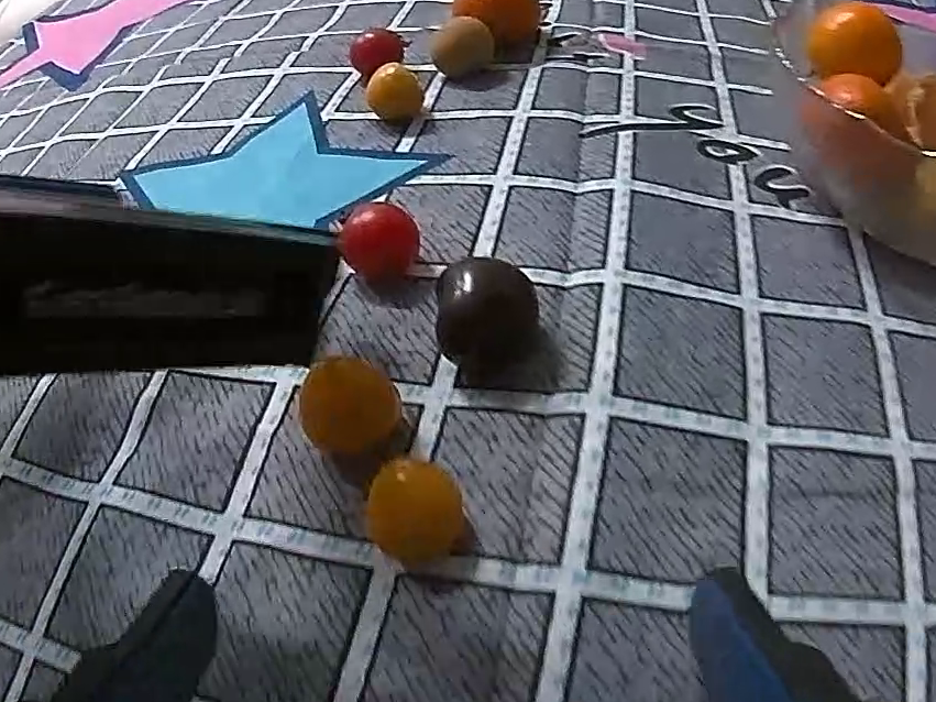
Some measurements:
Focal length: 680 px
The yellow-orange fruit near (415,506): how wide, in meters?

That'd be about 0.019 m.

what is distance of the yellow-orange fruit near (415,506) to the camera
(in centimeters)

I'd say 12.9 cm.

